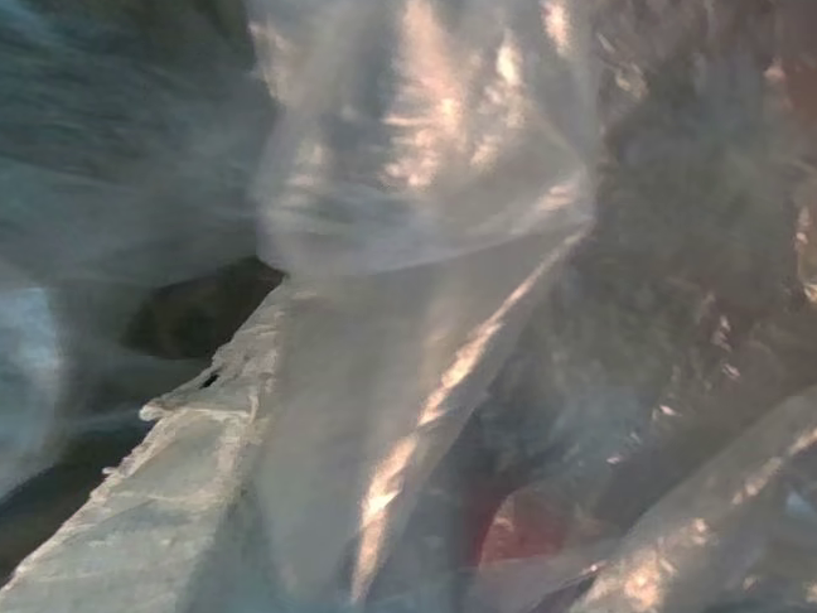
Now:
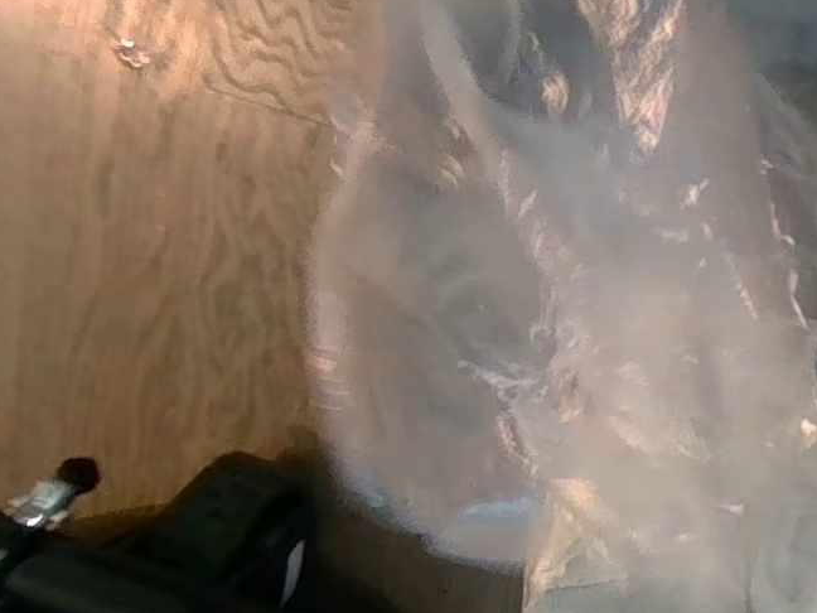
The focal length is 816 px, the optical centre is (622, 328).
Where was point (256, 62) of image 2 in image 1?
out of view
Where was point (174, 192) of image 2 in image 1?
out of view
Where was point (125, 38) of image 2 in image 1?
out of view
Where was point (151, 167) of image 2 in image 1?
out of view
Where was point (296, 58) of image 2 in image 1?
out of view
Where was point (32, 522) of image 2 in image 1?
out of view
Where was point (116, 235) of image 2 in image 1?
out of view
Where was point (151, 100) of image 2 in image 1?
out of view
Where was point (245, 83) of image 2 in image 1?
out of view
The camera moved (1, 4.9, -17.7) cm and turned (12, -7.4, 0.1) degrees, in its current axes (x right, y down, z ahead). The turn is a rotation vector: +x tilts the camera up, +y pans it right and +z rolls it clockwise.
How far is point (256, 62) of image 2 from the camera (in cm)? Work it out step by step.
In image 1: out of view, so can't triangulate
Depth ≈ 56.5 cm
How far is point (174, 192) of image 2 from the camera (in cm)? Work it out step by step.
In image 1: out of view, so can't triangulate
Depth ≈ 60.0 cm
